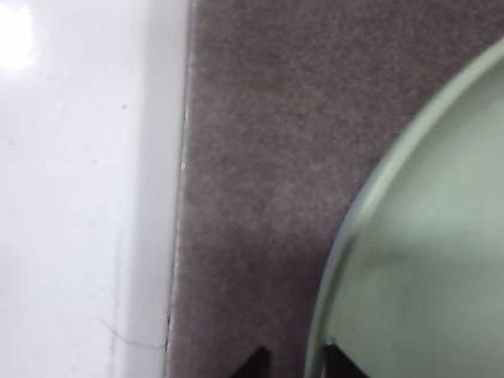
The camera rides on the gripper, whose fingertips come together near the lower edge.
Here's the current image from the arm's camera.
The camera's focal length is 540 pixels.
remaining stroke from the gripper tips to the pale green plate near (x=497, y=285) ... 0.045 metres
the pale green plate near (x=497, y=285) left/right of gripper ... Right
